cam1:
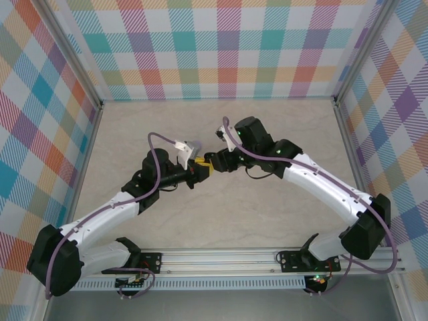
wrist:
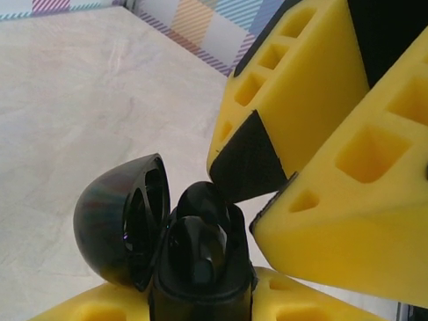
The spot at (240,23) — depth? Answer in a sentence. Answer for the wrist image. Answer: The spot at (240,23) appears at a camera distance of 72.3 centimeters.
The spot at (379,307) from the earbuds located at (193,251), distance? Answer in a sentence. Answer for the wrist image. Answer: The actual distance between the spot at (379,307) and the earbuds located at (193,251) is close to 43.8 centimeters.
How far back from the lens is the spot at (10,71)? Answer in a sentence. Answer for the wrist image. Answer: The estimated depth of the spot at (10,71) from the camera is 46.0 centimeters.
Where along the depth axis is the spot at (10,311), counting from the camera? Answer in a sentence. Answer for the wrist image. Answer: The spot at (10,311) is at a depth of 26.4 centimeters.
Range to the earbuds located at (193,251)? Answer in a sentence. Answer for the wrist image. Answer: The distance from the camera to the earbuds located at (193,251) is 6.5 centimeters.
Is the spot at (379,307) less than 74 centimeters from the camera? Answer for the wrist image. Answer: yes
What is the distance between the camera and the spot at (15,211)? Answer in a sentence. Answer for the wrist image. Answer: From where the picture was taken, the spot at (15,211) is about 32.3 centimeters away.
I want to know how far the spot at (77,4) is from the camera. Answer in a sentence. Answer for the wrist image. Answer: The image puts the spot at (77,4) at a depth of 69.6 centimeters.
